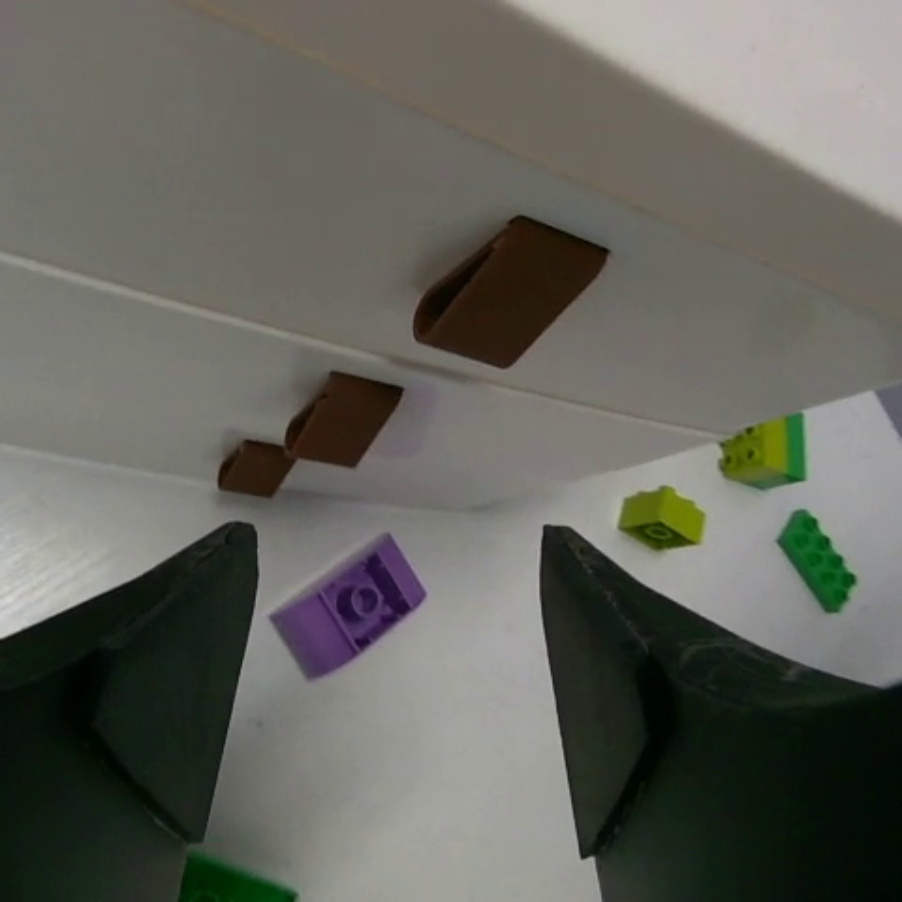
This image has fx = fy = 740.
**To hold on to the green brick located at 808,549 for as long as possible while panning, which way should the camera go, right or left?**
right

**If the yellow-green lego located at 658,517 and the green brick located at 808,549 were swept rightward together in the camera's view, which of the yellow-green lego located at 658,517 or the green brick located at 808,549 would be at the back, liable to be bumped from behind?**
the yellow-green lego

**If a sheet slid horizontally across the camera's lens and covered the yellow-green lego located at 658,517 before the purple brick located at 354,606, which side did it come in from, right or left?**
right

